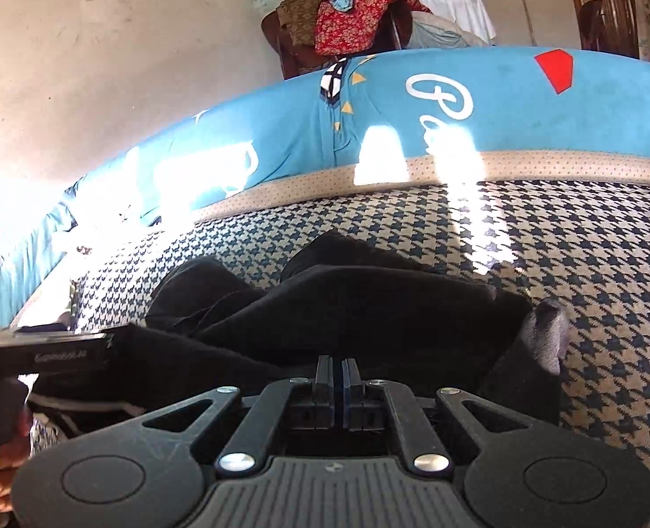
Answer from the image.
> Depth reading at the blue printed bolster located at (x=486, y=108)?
About 13.5 in
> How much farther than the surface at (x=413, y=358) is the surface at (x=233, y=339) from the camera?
About 1.4 in
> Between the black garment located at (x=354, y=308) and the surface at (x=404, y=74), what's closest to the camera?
The black garment located at (x=354, y=308)
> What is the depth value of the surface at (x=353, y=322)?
About 9.1 in
